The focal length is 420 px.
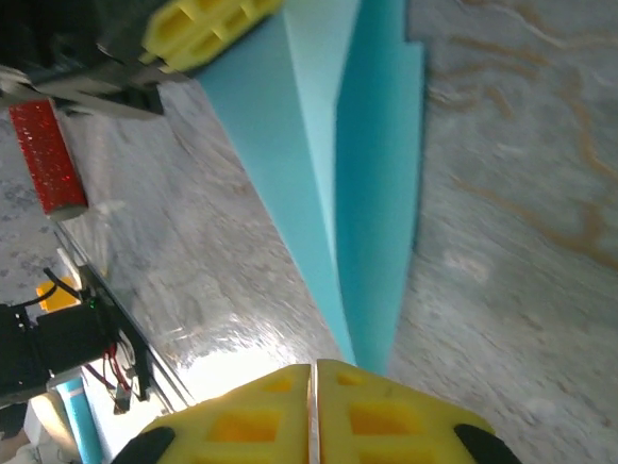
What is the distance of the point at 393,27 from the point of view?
0.102 meters

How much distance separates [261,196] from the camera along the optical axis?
16.8cm

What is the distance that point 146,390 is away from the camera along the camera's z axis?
1.300 feet

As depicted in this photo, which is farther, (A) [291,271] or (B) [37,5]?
(A) [291,271]

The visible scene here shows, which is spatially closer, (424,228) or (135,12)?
(135,12)

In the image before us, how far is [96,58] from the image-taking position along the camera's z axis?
0.316 ft

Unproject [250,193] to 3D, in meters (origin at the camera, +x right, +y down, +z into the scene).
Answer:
(-0.024, -0.016, 0.174)

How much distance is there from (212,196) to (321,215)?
0.082 meters

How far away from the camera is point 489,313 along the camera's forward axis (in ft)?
0.329

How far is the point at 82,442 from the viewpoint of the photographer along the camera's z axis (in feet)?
2.433

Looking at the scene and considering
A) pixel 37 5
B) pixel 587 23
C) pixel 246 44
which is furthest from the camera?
pixel 246 44

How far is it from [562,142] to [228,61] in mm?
122

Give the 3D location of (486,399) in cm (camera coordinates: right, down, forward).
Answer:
(4.6, 4.3, 10.6)

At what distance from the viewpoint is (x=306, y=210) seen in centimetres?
14.6

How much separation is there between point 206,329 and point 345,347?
0.125 m

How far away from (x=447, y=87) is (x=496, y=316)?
0.055 metres

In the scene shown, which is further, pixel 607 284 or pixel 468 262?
pixel 468 262

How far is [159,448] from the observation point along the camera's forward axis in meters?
0.059

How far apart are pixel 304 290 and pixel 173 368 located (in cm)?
20.4

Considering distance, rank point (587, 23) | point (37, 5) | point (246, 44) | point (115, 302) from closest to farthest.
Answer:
1. point (587, 23)
2. point (37, 5)
3. point (246, 44)
4. point (115, 302)

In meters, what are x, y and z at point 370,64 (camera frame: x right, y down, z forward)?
(0.016, -0.045, 0.109)

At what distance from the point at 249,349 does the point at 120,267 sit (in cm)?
22.4

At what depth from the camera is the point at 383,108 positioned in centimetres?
11.0
